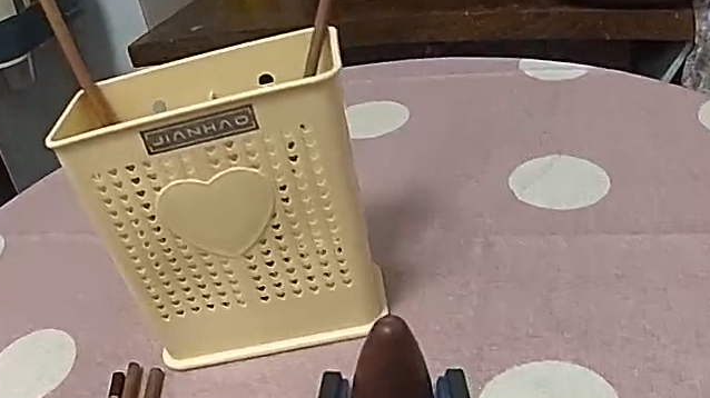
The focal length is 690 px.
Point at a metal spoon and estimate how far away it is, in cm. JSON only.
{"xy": [388, 385], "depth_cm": 11.4}
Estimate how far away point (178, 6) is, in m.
1.081
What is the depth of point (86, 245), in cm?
50.8
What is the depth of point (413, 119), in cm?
58.1
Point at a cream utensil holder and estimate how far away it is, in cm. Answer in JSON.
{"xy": [222, 195], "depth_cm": 31.4}
